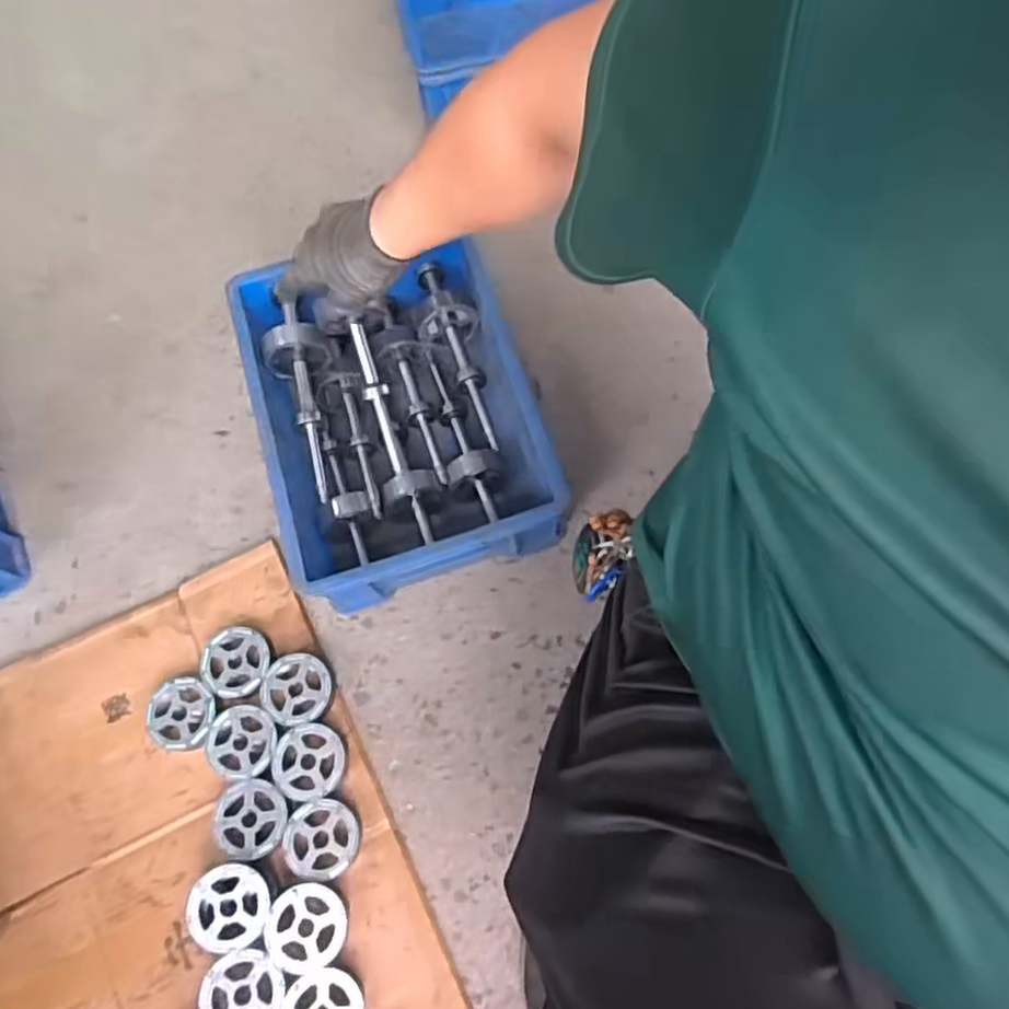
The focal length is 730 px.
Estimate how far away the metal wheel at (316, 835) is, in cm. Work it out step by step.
Edge pixels: (322, 798), (322, 882)
Actual size ≈ 8.8 cm
Size in the image = 882 − 798 = 84 px
Distance from the camera = focal length × actual size / size in the image = 730 × 8.8 / 84 = 76.5 cm
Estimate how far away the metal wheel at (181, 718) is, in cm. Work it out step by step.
Edge pixels: (182, 675), (182, 751)
Actual size ≈ 8.5 cm
Size in the image = 751 − 675 = 76 px
Distance from the camera = focal length × actual size / size in the image = 730 × 8.5 / 76 = 81.6 cm
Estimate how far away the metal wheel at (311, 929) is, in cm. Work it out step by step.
Edge pixels: (302, 882), (302, 975)
Actual size ≈ 9.2 cm
Size in the image = 975 − 882 = 93 px
Distance from the camera = focal length × actual size / size in the image = 730 × 9.2 / 93 = 72.2 cm
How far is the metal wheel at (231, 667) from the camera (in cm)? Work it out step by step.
Edge pixels: (235, 626), (235, 699)
Actual size ≈ 8.4 cm
Size in the image = 699 − 626 = 73 px
Distance from the camera = focal length × actual size / size in the image = 730 × 8.4 / 73 = 84.0 cm
